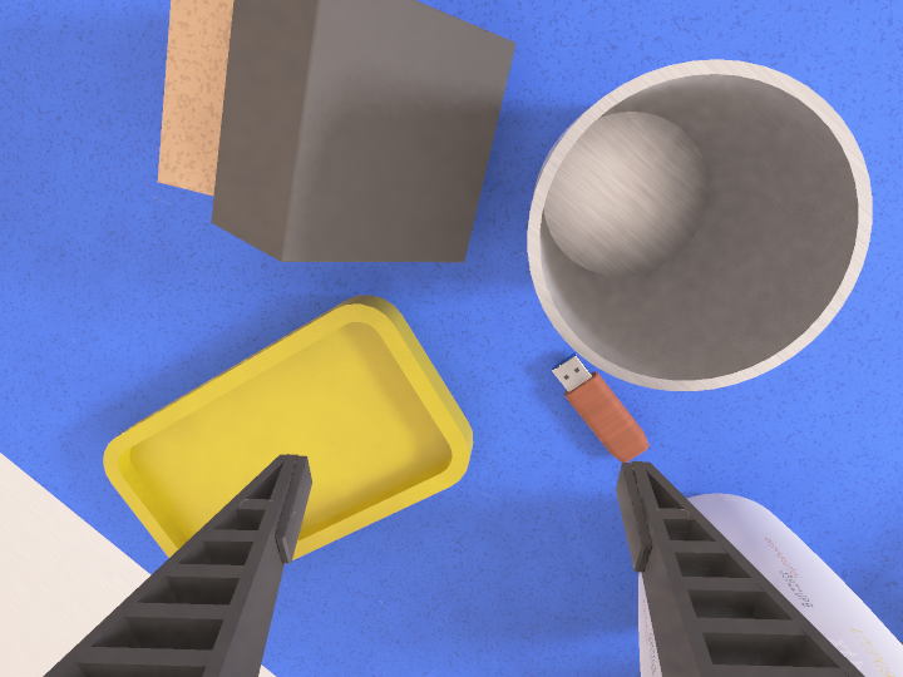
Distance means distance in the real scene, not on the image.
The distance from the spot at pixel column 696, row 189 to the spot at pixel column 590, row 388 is 8.8 centimetres.
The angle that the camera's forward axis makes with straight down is 19 degrees.
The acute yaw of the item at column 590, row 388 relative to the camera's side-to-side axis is 51 degrees.
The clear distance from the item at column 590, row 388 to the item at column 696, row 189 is 3.2 centimetres.
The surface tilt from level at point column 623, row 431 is 1 degree.
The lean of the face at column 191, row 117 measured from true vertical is 90 degrees.
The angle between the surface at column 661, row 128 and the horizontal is 0 degrees.
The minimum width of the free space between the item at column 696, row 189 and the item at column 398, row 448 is 6.8 centimetres.
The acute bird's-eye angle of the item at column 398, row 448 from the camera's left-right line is 31 degrees.
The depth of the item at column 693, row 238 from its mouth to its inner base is 11.2 centimetres.
